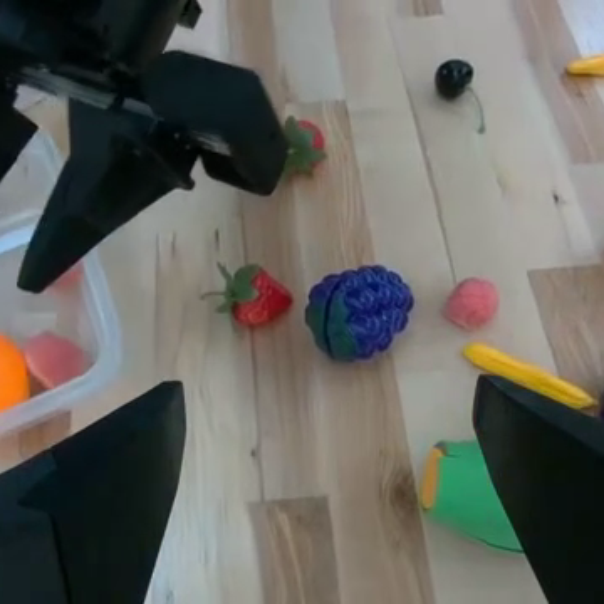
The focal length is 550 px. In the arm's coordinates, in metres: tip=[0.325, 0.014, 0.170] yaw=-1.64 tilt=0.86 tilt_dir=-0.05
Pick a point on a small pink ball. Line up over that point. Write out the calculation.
Small pink ball: pixel (472, 302)
Going straight down, the gripper lands at: (308, 524)
Offset right in the picture ≈ 0.091 m
Offset up in the picture ≈ 0.109 m
Picture right, in the arm's axes = (cos(yaw), sin(yaw)) = (cos(-1.64), sin(-1.64)) = (-0.069, -0.998)
Picture up, in the arm's axes = (-sin(yaw), cos(yaw)) = (0.998, -0.069)
Move = offset right × picture right + offset up × picture up = 0.091 × (-0.069, -0.998) + 0.109 × (0.998, -0.069) = (0.103, -0.098) m
Goal = tip + move = (0.325, 0.014) + (0.103, -0.098) = (0.428, -0.084) m
Distance to move = √(0.103² + (-0.098)²) = 0.142 m
Lined up before moving (within 0.02 m)? 0.142 ≥ 0.02, so no
